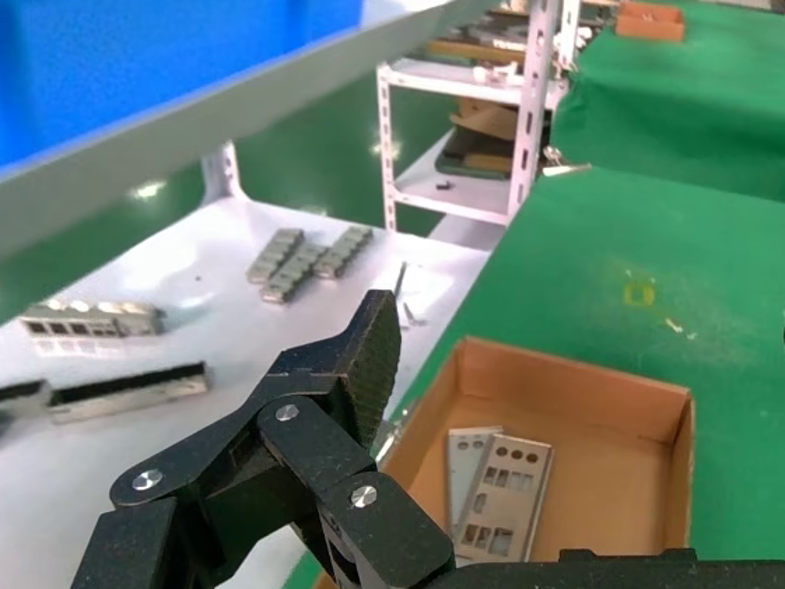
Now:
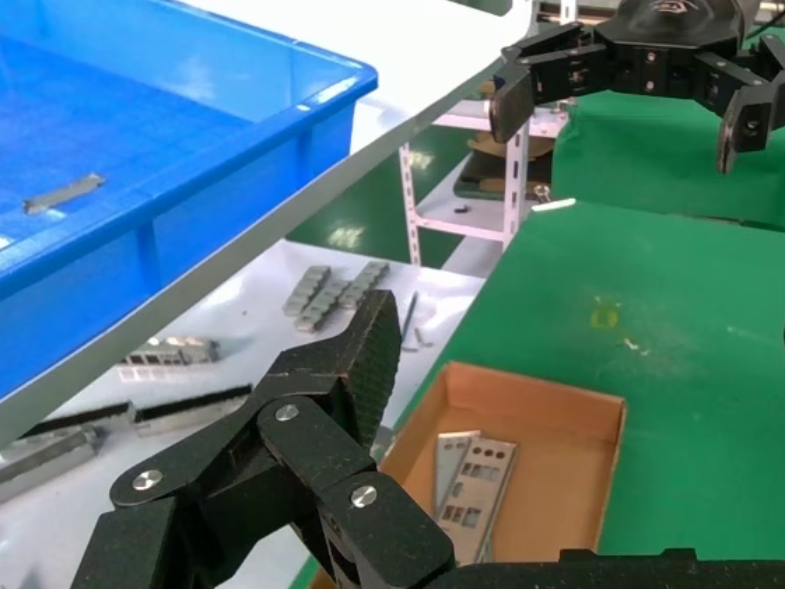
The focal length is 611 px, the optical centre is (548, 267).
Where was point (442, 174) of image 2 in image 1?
[420, 152]
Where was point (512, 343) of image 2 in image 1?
[533, 319]
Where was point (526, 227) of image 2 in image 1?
[538, 190]
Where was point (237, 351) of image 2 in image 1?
[187, 323]
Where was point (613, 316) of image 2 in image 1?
[649, 293]
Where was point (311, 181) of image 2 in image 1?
[308, 49]
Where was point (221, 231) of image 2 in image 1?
[164, 84]
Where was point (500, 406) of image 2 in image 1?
[527, 395]
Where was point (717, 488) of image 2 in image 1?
out of view
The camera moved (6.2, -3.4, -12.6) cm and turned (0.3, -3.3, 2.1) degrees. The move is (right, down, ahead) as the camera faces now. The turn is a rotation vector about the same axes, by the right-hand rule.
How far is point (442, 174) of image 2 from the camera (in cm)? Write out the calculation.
In image 1: (420, 152)
Lens distortion: small
Corrected for the turn = (420, 152) rotated by (-0.3, 3.3, -2.1) degrees = (452, 161)
Parallax in y = 161 - 174 = -13 px
Pixels from centre = 161 - 267 = -106 px
Depth = (focal length · move down - pixels from centre · move ahead) / parallax = (611 · (-3.4) - (-106) · (-12.6)) / (-13) = (-2077.4 - 1335.6) / (-13) = -3413 / (-13) = 262.5 cm
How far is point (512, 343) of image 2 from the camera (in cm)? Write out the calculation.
In image 1: (533, 319)
Lens distortion: small
Corrected for the turn = (533, 319) rotated by (-0.3, 3.3, -2.1) degrees = (570, 322)
Parallax in x = 570 - 512 = 58 px
Pixels from centre = 570 - 548 = 22 px
Depth = (focal length · move right - pixels from centre · move ahead) / parallax = (611 · 6.2 - 22 · (-12.6)) / 58 = (3788.2 - (-277.2)) / 58 = 4065.4 / 58 = 70.1 cm
